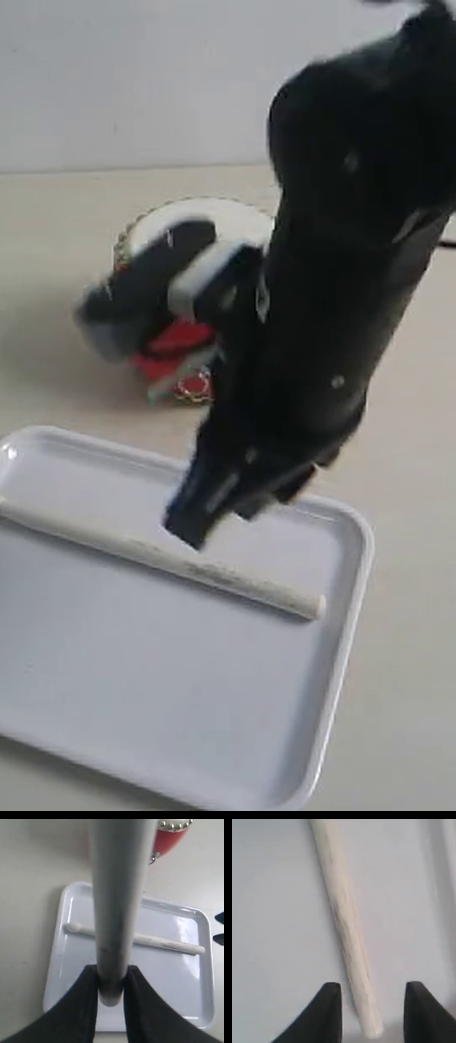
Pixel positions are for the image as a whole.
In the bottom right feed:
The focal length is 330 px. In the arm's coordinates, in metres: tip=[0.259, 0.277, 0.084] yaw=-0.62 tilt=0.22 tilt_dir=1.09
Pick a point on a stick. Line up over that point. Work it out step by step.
Stick: at (342, 902)
Where the gripper would land: (374, 947)
Gap right in the picture ≈ -0.021 m
Gap up in the picture ≈ 0.029 m
Picture right, in the arm's axes = (cos(yaw), sin(yaw)) = (cos(-0.62), sin(-0.62)) = (0.814, -0.581)
Picture up, in the arm's axes = (-sin(yaw), cos(yaw)) = (0.581, 0.814)
Move = gap right × picture right + gap up × picture up = -0.021 × (0.814, -0.581) + 0.029 × (0.581, 0.814) = (0.000, 0.036) m
Goal = tip + move = (0.259, 0.277) + (0.000, 0.036) = (0.259, 0.313) m
Distance to move = √(0.000² + 0.036²) = 0.036 m
Already lined up (within 0.02 m)? 0.036 ≥ 0.02, so no
